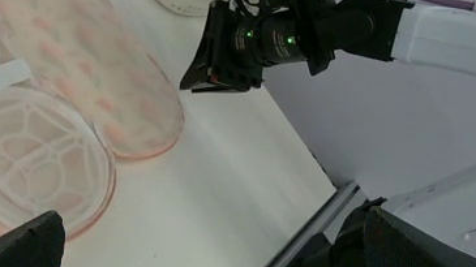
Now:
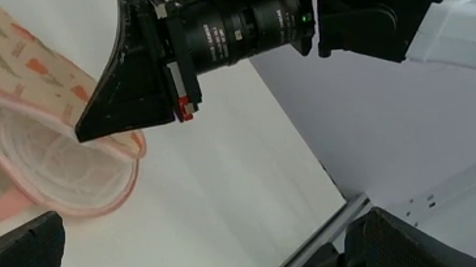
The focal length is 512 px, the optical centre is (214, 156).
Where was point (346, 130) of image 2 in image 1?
[336, 118]
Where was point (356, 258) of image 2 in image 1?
[350, 249]
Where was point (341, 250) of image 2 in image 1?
[332, 241]
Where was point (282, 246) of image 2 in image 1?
[274, 238]
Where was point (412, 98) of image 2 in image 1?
[402, 85]
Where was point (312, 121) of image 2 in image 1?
[302, 109]
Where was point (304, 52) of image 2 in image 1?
moved
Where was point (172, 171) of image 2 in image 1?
[163, 165]
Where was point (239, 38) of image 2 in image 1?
moved
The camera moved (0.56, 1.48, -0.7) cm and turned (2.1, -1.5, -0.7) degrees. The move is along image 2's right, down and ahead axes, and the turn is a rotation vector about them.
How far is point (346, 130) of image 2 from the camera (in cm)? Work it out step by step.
In image 1: (336, 118)
Lens distortion: small
Corrected for the turn = (336, 118) rotated by (-2.1, 1.5, 0.7) degrees = (350, 138)
Disparity in y = 138 - 130 = 8 px, too small to triangulate
Depth ≈ 90.9 cm
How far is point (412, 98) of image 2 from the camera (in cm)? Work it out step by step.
In image 1: (402, 85)
Lens distortion: small
Corrected for the turn = (402, 85) rotated by (-2.1, 1.5, 0.7) degrees = (417, 106)
Disparity in y = 106 - 98 = 8 px, too small to triangulate
Depth ≈ 83.1 cm
